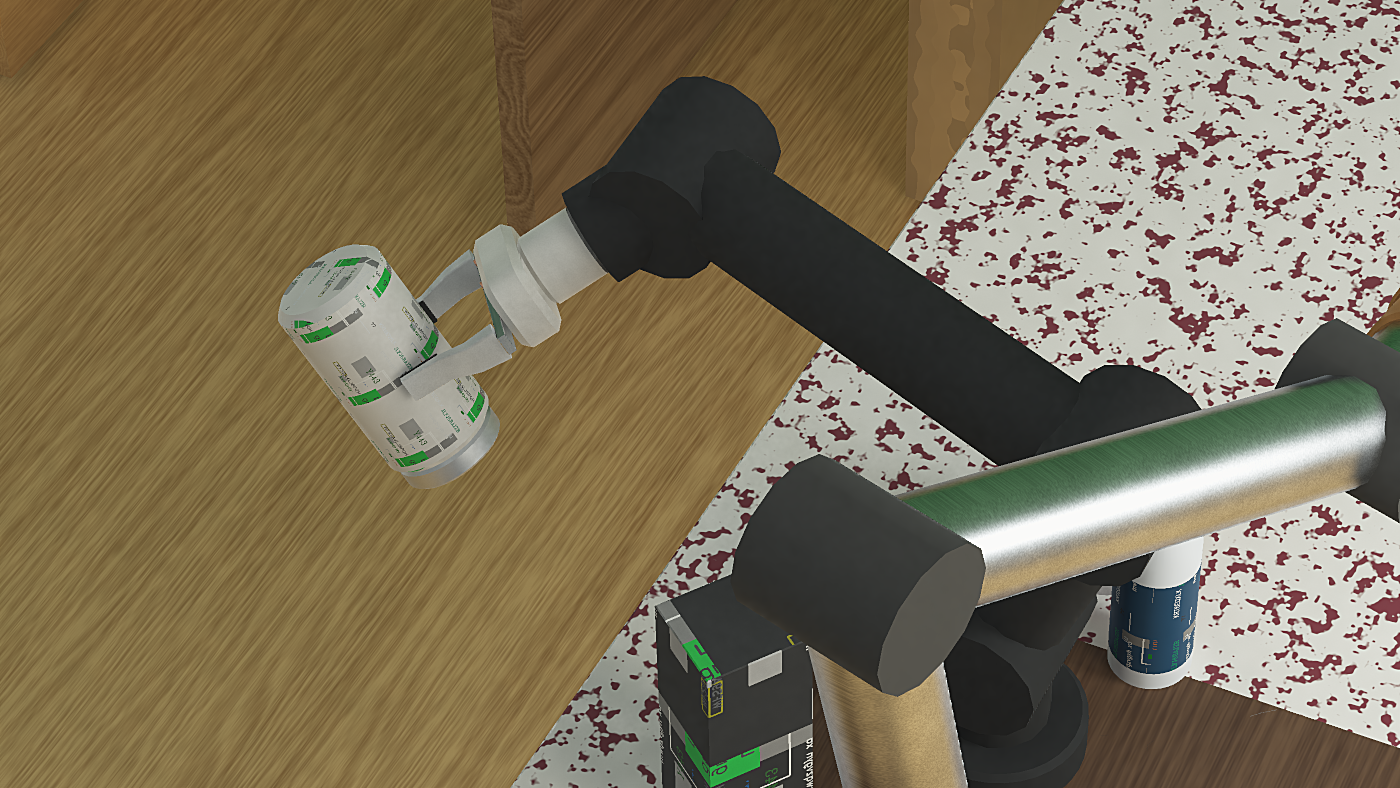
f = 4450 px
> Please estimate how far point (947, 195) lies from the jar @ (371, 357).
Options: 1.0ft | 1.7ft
1.7ft
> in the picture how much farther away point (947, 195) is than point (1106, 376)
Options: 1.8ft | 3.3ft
1.8ft
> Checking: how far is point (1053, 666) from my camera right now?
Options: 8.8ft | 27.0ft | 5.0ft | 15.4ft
8.8ft
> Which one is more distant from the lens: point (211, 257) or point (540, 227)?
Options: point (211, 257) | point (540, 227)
point (211, 257)
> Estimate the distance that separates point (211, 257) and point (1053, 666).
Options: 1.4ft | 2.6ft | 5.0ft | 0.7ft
5.0ft
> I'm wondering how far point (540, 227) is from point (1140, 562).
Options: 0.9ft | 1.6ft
1.6ft
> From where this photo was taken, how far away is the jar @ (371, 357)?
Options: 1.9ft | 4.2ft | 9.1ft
9.1ft
